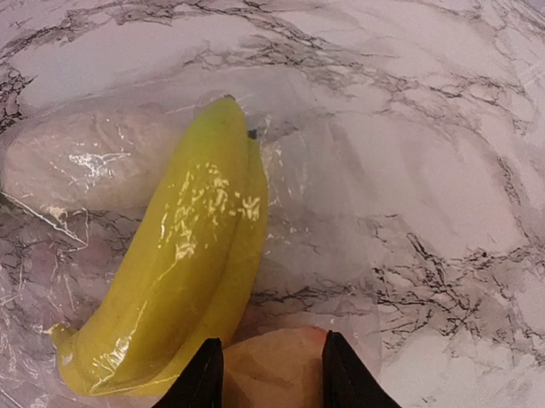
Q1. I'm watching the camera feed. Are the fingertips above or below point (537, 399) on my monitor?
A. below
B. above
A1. B.

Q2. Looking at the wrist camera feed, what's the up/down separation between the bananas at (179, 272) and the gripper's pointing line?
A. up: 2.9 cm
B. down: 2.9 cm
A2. A.

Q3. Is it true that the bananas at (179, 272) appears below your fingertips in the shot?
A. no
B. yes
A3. A.

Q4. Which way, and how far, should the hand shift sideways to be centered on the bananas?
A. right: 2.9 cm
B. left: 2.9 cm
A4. B.

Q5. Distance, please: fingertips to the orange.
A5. 0.9 cm

